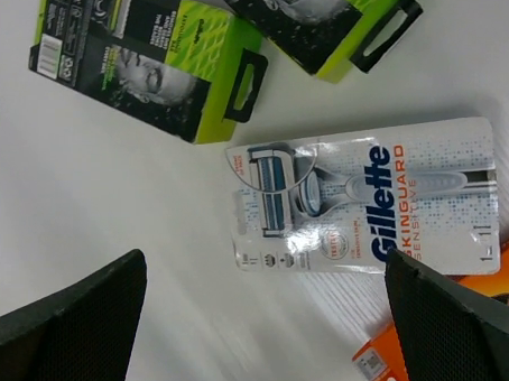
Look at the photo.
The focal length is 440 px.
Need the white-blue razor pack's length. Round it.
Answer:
I make the white-blue razor pack about 19 centimetres.
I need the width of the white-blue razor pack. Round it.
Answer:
10 centimetres wide.
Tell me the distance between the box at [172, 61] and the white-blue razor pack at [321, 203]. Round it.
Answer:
15 centimetres
